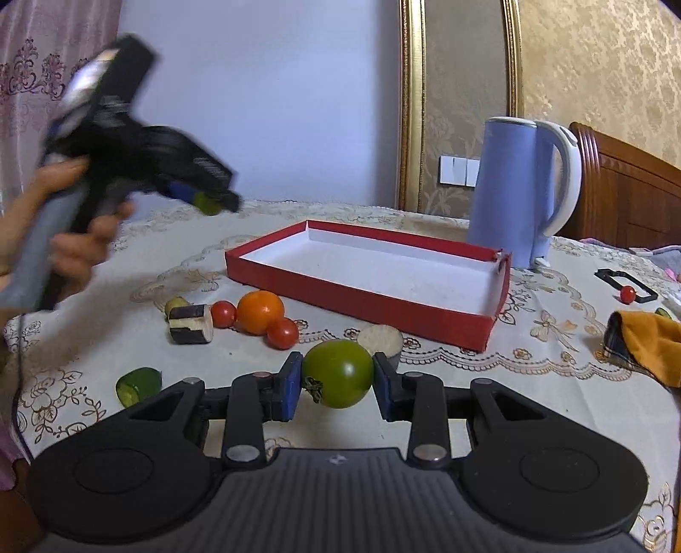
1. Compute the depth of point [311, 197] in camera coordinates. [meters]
Close to 1.108 m.
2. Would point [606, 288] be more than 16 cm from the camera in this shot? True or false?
true
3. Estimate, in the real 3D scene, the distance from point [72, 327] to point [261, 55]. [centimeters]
Around 108.7 cm, point to point.
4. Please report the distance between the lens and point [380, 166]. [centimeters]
It's about 104.0 cm away.
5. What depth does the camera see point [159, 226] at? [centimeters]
65.3 cm or so.
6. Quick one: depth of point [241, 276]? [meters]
Point [241, 276] sits about 0.376 m away.
